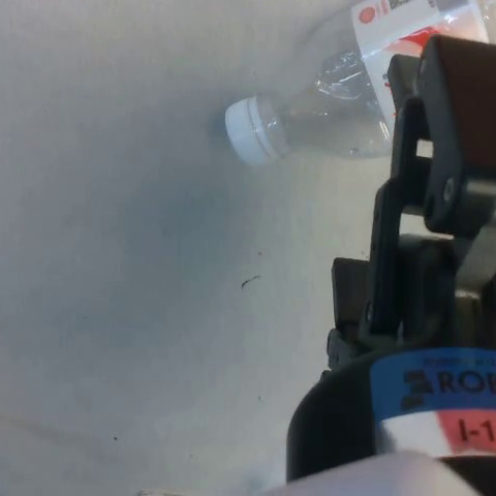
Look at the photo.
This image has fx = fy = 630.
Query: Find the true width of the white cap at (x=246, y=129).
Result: 1.7 centimeters.
